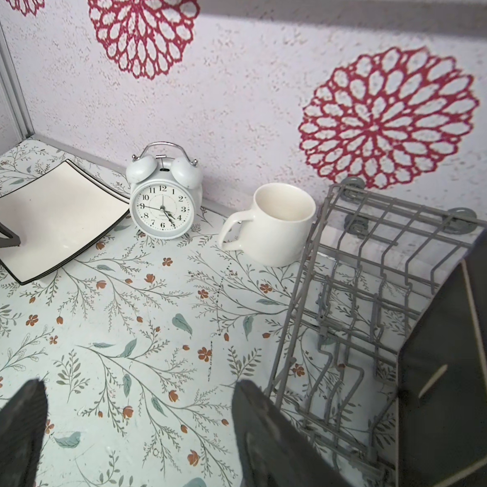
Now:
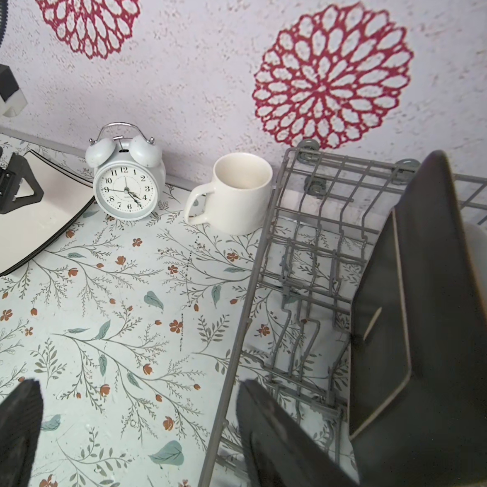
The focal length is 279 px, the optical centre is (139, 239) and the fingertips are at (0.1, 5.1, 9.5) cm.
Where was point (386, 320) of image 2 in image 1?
[450, 380]
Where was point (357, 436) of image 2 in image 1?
out of view
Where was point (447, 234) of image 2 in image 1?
out of view
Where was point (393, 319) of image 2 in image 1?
[460, 380]
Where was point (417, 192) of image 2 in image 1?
out of view
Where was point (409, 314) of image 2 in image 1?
out of view
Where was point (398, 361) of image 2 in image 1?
[475, 430]
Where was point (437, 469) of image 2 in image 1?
out of view
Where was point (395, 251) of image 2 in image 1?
[469, 307]
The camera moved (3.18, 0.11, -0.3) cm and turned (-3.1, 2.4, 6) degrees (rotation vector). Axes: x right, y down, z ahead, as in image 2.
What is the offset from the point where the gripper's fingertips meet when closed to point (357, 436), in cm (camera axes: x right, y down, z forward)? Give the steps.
In image 1: out of view, so can't triangulate
Depth ≈ 22.2 cm
Right of the camera ≈ 17.3 cm
Down from the camera ≈ 14.7 cm
Offset = (right, down, depth) − fingertips = (17.3, 14.7, 22.2) − (0.1, 5.1, 9.5) = (17.2, 9.6, 12.7) cm
Would closing now pinch that exact spot? no
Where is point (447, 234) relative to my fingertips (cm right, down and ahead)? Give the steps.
In image 1: out of view, so can't triangulate
Depth ≈ 16.4 cm
Right of the camera = (x − centre x) × depth ÷ focal length = (447 − 139) × 16.4 ÷ 279 = 18.1 cm
Down from the camera = (y − centre y) × depth ÷ focal length = (234 − 239) × 16.4 ÷ 279 = -0.3 cm
Offset = (right, down, depth) − fingertips = (18.1, -0.3, 16.4) − (0.1, 5.1, 9.5) = (18.0, -5.4, 6.9) cm
Would closing now pinch that exact spot? no
